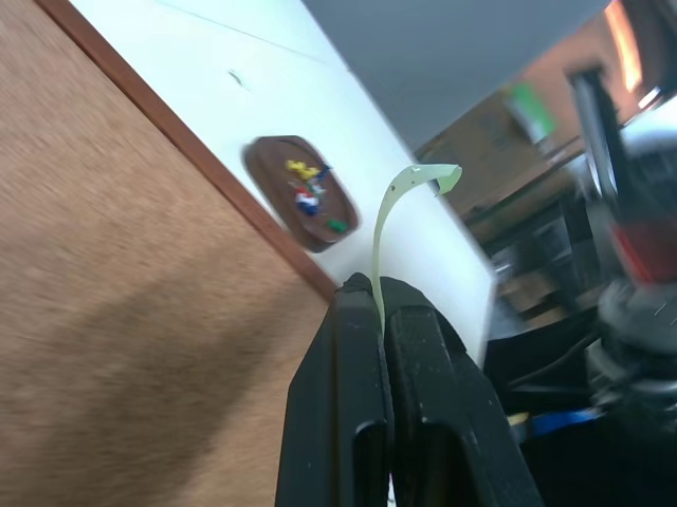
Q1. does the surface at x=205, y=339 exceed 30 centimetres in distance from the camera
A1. Nope.

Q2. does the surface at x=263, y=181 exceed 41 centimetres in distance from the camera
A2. Nope.

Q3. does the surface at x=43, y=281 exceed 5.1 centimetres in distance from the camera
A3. Yep.

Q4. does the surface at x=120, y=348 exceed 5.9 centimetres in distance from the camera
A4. Yep.

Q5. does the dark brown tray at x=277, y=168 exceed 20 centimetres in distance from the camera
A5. Yep.

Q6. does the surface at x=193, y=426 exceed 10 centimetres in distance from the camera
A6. Yep.

